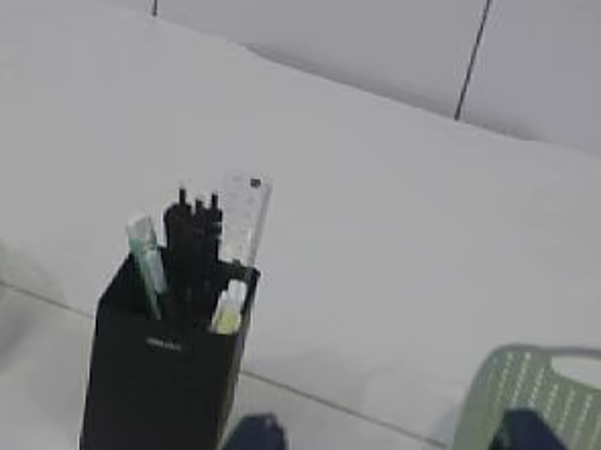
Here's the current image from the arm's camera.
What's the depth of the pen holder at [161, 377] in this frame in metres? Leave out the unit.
0.548
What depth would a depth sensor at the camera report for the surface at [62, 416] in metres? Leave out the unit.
0.607
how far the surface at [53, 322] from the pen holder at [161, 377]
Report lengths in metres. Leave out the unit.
0.166
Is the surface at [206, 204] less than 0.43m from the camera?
no
